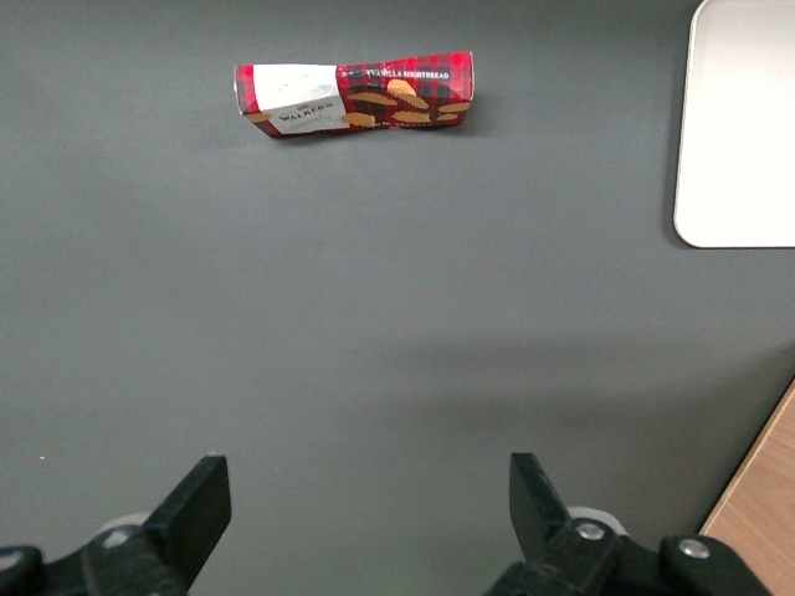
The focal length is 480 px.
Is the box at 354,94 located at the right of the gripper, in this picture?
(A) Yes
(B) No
(B) No

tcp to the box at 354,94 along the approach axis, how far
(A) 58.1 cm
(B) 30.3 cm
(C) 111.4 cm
(B) 30.3 cm

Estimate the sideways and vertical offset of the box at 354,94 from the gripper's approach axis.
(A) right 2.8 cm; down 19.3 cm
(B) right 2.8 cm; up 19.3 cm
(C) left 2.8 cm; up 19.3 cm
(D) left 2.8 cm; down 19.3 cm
(C) left 2.8 cm; up 19.3 cm

